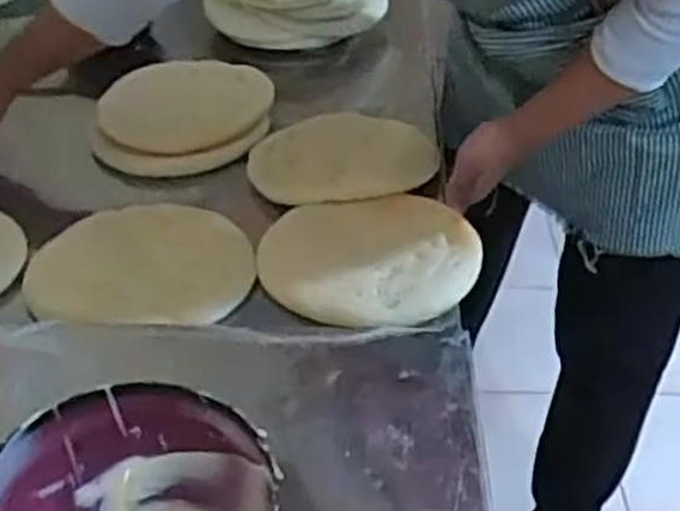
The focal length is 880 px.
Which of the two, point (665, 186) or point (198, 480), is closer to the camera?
point (198, 480)

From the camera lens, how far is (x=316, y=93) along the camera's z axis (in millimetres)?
1230

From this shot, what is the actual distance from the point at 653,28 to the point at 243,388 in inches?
17.33

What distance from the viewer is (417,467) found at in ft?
1.900

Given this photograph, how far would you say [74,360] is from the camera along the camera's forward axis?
645 mm

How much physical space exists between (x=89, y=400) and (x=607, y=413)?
796 mm

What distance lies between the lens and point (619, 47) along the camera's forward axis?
0.750 m

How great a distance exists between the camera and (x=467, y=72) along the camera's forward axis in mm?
1169

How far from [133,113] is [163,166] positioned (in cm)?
9.9

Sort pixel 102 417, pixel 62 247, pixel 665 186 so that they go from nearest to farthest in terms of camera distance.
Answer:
pixel 102 417, pixel 62 247, pixel 665 186

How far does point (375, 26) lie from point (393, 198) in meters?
0.392

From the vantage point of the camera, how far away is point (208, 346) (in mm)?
658

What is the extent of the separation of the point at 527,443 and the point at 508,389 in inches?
4.11

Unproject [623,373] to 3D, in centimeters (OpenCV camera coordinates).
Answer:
(35.6, 14.9, 108.9)

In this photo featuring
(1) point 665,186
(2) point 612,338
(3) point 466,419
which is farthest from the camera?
(2) point 612,338

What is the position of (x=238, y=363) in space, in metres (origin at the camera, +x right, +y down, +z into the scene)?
(-0.075, 0.080, 0.648)

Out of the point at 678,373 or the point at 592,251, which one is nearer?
the point at 592,251

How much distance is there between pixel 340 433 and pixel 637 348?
589mm

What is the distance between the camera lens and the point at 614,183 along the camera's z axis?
93.1 cm

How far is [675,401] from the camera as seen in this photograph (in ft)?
5.268

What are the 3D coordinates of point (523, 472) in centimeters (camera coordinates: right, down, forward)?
(33.6, 39.6, 158.8)

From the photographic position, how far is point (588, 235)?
97.8cm

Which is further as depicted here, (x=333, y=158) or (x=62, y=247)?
(x=333, y=158)
